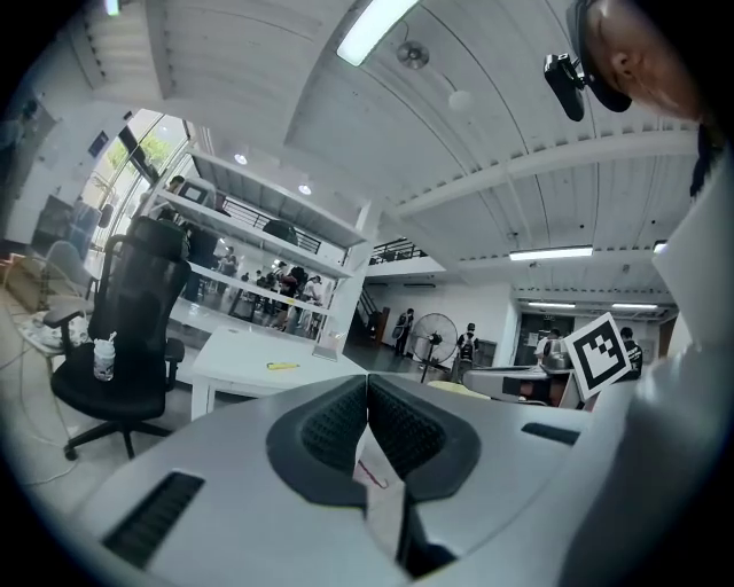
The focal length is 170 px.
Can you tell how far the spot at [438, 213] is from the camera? ~8.7ft
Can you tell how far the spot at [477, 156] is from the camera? ~4.7ft
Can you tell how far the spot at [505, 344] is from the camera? ~12.8ft
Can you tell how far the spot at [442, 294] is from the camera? ~17.6ft
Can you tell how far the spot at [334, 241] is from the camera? ~7.2ft
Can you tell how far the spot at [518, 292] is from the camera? ~14.4ft
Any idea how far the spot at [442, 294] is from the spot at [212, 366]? ~18.9ft
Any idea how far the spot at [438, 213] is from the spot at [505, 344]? ~12.9ft
